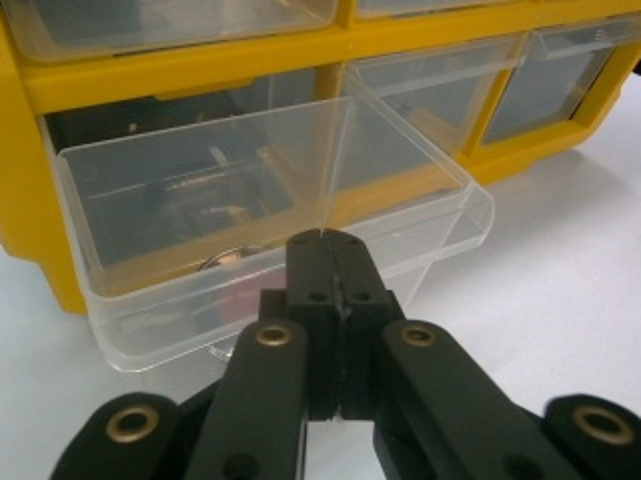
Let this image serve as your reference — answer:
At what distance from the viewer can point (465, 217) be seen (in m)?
0.156

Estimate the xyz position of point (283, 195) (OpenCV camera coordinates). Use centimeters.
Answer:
(-1.9, -2.3, 21.9)

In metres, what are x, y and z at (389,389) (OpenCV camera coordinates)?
(0.011, 0.025, 0.074)

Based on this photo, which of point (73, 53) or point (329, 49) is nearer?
point (73, 53)

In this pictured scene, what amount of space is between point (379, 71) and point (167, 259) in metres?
0.131

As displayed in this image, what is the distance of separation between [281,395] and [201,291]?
4.0 centimetres

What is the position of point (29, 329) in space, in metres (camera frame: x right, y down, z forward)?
(-0.137, 0.042, 0.192)

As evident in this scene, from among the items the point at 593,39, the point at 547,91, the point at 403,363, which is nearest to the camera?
the point at 403,363

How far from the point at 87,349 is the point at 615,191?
14.47 inches

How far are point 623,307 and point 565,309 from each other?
0.118ft

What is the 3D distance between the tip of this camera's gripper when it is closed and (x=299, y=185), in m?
0.111

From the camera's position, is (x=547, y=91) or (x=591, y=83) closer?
(x=547, y=91)

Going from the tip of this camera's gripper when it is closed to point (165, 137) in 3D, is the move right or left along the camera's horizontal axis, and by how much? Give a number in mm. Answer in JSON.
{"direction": "left", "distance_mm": 60}

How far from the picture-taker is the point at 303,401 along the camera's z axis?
0.202 feet

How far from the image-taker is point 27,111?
11.9cm

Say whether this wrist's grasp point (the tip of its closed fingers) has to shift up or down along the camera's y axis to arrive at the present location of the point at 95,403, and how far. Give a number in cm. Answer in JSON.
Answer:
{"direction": "down", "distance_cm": 6.1}

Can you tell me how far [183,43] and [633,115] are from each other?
44.8cm

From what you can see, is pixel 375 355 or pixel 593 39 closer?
pixel 375 355

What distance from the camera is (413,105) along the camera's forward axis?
9.55 inches

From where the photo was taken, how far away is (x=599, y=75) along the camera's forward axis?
1.097ft

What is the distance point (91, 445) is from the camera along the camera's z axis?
0.171ft

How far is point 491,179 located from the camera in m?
0.319

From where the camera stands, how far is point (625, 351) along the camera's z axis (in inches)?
9.38

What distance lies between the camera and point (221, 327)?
10.4 cm

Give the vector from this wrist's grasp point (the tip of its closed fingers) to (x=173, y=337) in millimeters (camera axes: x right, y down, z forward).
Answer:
(-31, 14, -19)

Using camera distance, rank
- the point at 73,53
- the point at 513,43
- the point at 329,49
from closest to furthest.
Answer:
the point at 73,53 → the point at 329,49 → the point at 513,43

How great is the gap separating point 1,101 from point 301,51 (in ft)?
0.340
